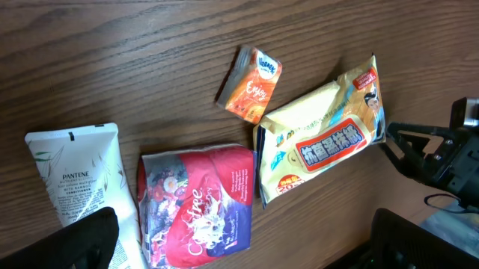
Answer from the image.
how far ahead of the gripper tips is the packet located at (318, 130) along its axis
9.0 inches
Is the gripper more to the left than the packet located at (318, 130) is? Return a boolean.
true
